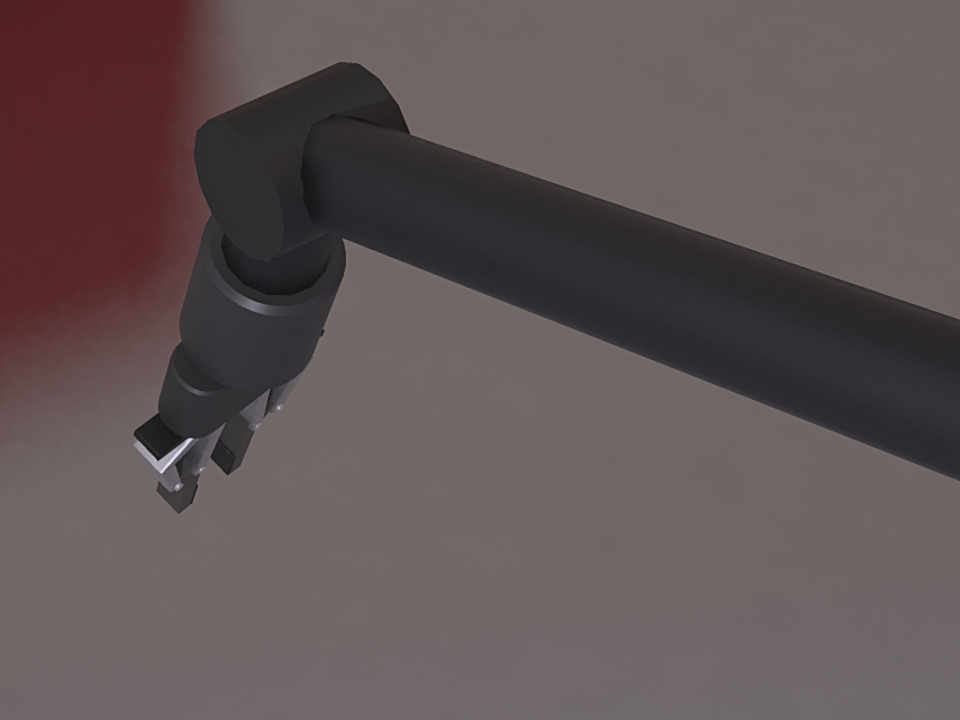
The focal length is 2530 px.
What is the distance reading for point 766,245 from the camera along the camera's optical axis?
271.6 cm

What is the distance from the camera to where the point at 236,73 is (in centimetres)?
293.3

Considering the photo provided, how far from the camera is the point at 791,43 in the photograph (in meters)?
3.011

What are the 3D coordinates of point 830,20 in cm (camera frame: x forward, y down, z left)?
(305.1, -41.0, -42.3)

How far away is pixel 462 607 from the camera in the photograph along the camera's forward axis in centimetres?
230.1

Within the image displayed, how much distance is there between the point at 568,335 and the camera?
8.510 feet

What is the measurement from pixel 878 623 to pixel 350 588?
0.482 metres

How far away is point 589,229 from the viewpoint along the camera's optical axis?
2.852 feet

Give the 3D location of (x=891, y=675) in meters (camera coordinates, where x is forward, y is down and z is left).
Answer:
(2.252, 0.281, -0.367)

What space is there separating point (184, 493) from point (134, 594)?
109.2cm

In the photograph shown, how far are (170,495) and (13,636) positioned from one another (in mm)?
1061

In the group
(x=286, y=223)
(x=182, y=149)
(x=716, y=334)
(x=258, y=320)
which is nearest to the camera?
(x=716, y=334)

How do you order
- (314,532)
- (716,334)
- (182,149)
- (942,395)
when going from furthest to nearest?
(182,149) > (314,532) > (716,334) > (942,395)

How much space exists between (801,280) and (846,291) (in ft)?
0.057

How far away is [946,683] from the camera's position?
224.7 centimetres

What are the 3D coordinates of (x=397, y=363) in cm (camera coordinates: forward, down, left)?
(255.4, 0.4, 8.3)

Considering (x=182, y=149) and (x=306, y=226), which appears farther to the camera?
(x=182, y=149)

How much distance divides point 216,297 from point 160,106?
1851 mm

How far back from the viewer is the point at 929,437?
75.9 centimetres

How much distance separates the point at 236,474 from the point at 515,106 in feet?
2.224

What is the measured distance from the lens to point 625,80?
294.3cm

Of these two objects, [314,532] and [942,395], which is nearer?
[942,395]

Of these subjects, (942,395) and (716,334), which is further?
(716,334)
